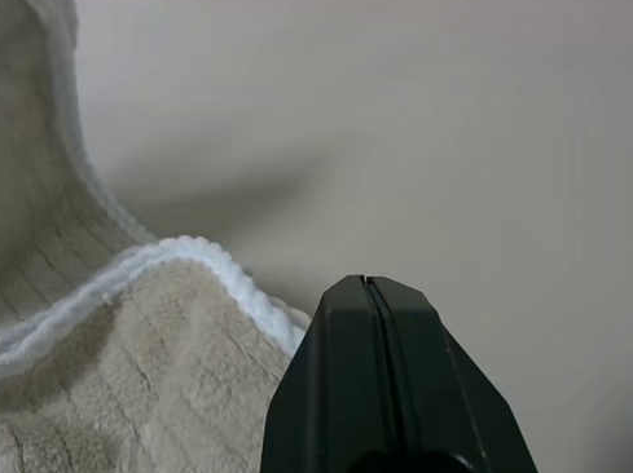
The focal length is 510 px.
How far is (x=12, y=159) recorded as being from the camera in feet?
0.573

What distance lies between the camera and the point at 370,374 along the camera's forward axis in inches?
2.56

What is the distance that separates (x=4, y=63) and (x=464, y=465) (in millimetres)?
186

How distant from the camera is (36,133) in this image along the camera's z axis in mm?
181

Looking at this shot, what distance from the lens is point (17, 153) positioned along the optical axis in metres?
0.176

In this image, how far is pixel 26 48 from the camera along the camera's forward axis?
6.84 inches

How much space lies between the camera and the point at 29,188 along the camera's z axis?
0.180 metres

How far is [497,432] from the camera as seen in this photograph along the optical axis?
6.1cm

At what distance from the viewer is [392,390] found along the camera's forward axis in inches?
2.54

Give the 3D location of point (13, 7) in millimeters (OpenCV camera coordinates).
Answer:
(-102, -77, 169)

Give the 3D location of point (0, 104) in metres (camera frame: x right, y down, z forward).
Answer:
(-0.107, -0.045, 0.170)

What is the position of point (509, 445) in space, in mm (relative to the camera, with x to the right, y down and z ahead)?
(23, 25, 60)

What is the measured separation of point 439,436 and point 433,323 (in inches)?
0.70

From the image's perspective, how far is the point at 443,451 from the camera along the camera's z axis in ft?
0.188
